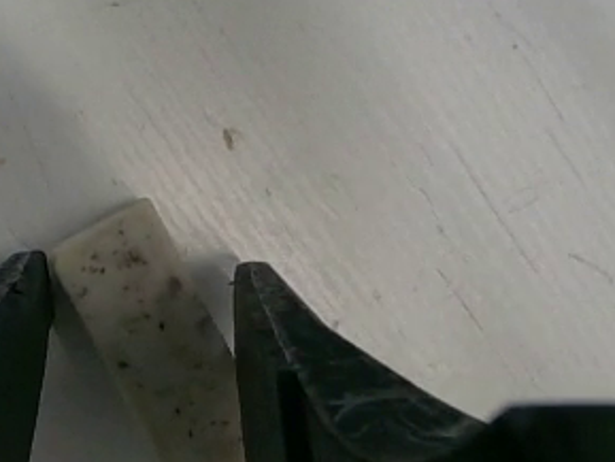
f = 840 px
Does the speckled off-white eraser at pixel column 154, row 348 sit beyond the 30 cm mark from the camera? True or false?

false

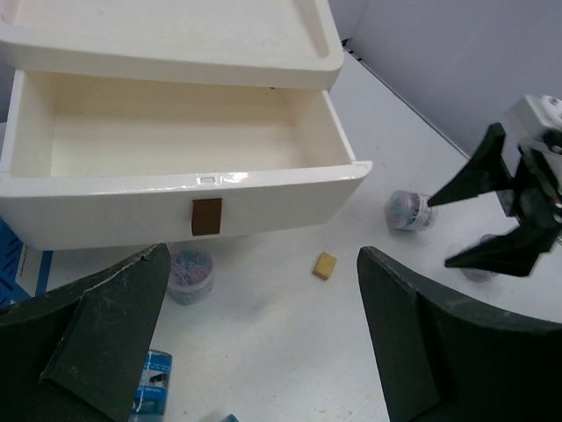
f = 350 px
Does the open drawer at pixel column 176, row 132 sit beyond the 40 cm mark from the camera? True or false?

false

